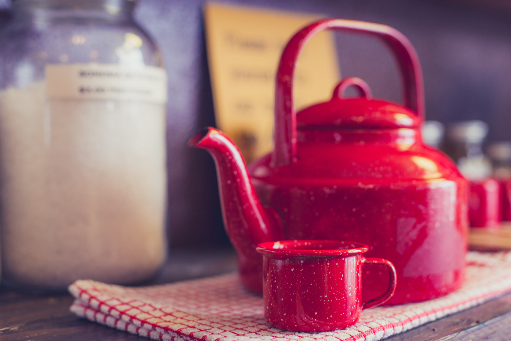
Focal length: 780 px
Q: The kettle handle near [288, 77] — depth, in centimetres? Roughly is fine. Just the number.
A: 60
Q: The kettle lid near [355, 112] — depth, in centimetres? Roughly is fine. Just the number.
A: 60
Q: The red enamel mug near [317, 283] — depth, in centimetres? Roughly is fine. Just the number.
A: 50
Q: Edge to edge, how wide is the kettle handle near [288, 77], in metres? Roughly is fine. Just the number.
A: 0.12
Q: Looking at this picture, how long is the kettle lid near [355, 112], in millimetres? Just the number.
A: 95
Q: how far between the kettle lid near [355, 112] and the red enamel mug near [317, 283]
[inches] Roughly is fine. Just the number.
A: 6
